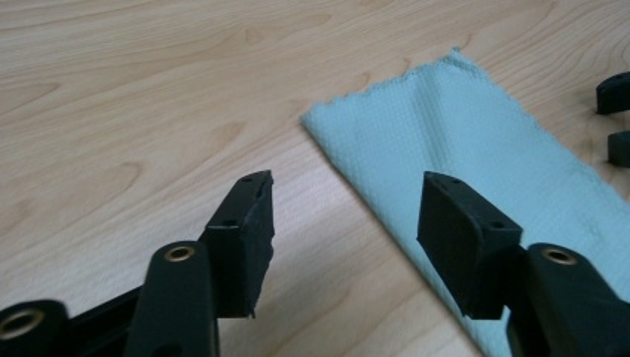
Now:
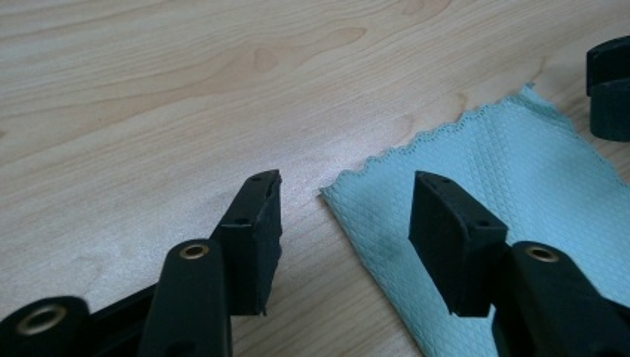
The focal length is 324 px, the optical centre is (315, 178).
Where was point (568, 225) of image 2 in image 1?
[487, 143]
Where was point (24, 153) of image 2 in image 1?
[75, 98]
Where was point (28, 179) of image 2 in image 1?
[80, 114]
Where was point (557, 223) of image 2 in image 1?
[480, 142]
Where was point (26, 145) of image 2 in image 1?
[75, 92]
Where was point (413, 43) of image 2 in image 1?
[368, 25]
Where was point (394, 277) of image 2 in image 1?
[357, 174]
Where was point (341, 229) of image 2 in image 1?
[316, 145]
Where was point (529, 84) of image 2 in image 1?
[456, 48]
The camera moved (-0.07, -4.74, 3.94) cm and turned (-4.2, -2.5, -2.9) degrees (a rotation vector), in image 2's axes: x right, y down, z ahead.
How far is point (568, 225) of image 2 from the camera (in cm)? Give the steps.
Same point in image 1: (487, 143)
Lens distortion: small
With the camera's turn undone = (487, 143) rotated by (4.2, 2.5, 2.9) degrees = (510, 127)
Parallax in y = 127 - 225 = -98 px
Pixels from centre = 127 - 178 = -51 px
Depth = (focal length · move down - pixels from centre · move ahead) / parallax = (324 · (-4.74) - (-51) · 3.94) / (-98) = (-1535.76 - (-200.94)) / (-98) = -1334.82 / (-98) = 13.6 cm
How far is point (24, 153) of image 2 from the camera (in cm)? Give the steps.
Same point in image 1: (75, 98)
Lens distortion: small
With the camera's turn undone = (75, 98) rotated by (4.2, 2.5, 2.9) degrees = (96, 63)
Parallax in y = 63 - 153 = -90 px
Pixels from centre = 63 - 178 = -115 px
Depth = (focal length · move down - pixels from centre · move ahead) / parallax = (324 · (-4.74) - (-115) · 3.94) / (-90) = (-1535.76 - (-453.1)) / (-90) = -1082.66 / (-90) = 12.0 cm
